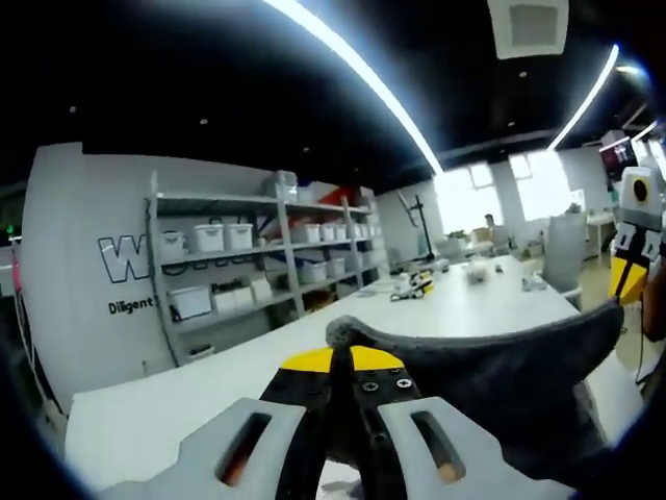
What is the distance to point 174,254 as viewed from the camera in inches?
62.70

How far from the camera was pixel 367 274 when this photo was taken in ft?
15.954

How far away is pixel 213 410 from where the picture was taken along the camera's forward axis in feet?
1.132

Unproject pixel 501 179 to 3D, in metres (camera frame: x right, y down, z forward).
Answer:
(4.250, -1.798, 4.327)

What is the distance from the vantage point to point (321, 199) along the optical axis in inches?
175.24

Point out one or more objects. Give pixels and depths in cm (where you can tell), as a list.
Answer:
- white table (187,401): 36.6 cm
- grey towel (500,369)

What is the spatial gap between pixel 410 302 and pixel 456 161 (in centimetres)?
535.8

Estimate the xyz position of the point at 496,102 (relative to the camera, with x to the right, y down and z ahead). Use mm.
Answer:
(2685, -2455, 2321)

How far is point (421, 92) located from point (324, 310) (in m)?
3.051

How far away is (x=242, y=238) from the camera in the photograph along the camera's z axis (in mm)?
2072

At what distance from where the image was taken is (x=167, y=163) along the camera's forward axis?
6.335 feet

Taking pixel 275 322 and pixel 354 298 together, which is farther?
pixel 275 322

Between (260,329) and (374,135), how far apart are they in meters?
3.315

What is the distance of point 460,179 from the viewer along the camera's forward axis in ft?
16.375

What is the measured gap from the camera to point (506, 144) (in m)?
3.620

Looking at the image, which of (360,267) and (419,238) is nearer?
(419,238)

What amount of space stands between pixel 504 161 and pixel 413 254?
12.009 ft

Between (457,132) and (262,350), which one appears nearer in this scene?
(262,350)
